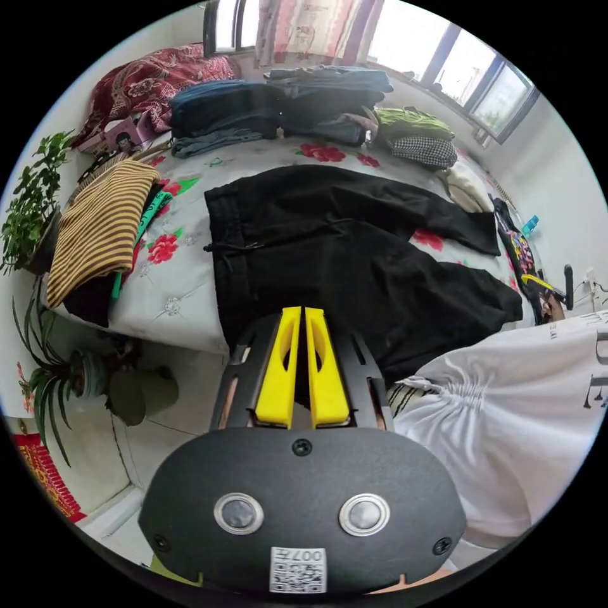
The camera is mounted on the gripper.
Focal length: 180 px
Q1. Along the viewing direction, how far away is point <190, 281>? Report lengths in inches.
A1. 10.8 in

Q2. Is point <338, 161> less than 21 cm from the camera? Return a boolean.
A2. false

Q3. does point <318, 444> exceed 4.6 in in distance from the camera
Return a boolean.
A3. false

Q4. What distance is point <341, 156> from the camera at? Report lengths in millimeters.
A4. 439 mm

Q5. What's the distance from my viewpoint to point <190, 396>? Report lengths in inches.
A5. 35.4 in

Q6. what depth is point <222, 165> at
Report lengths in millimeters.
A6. 368 mm

